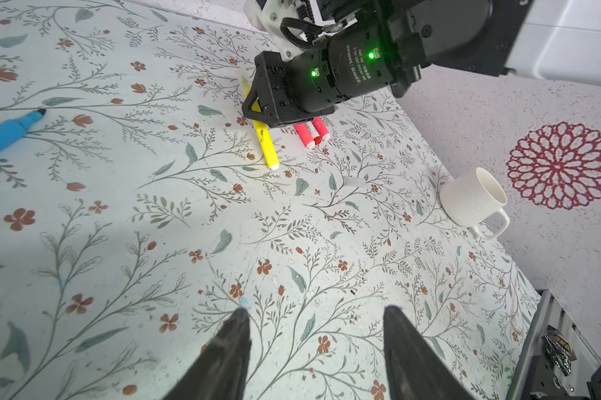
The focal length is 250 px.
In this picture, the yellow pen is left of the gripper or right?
left
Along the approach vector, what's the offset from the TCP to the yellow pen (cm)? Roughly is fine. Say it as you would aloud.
twenty-seven centimetres
